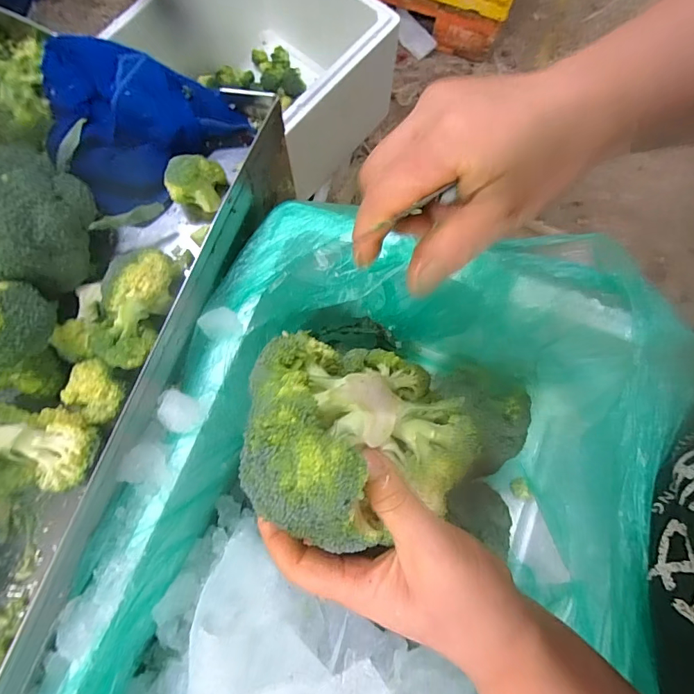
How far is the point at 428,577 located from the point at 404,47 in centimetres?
182.9

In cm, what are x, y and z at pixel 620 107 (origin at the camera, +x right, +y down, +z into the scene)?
(12.5, -10.9, 19.1)

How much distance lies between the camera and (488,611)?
19.4cm

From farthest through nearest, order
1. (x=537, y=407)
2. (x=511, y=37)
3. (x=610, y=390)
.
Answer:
1. (x=511, y=37)
2. (x=537, y=407)
3. (x=610, y=390)

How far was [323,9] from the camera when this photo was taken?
40.54 inches

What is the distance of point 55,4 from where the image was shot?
175.0 centimetres

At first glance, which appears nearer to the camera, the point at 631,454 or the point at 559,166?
the point at 559,166

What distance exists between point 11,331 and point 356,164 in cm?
90.6

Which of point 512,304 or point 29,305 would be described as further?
point 512,304

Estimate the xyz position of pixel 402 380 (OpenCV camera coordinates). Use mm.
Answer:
(35, 21, 265)

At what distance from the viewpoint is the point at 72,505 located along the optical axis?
1.076ft

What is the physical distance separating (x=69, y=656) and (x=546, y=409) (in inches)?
20.95

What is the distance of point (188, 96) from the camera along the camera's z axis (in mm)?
382

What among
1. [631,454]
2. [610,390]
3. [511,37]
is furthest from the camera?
[511,37]

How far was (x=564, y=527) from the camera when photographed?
17.17 inches

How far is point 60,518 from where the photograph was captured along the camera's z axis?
32.4cm

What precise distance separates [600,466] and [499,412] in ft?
0.354

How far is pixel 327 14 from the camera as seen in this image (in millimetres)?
1041

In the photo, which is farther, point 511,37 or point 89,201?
point 511,37

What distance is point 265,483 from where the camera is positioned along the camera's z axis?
0.180 m

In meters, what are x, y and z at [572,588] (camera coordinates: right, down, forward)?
(0.210, 0.225, 0.390)

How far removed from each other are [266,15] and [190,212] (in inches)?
38.26

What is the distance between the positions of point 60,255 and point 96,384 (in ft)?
0.342
